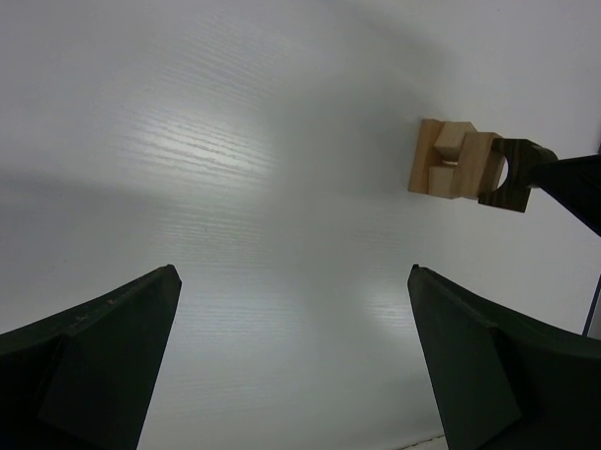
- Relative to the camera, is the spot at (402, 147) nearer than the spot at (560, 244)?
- yes
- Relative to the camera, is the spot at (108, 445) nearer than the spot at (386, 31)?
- yes
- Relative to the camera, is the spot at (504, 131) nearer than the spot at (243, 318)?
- no
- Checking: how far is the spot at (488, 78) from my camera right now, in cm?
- The z-distance from the camera to the spot at (488, 78) is 43.1 cm.
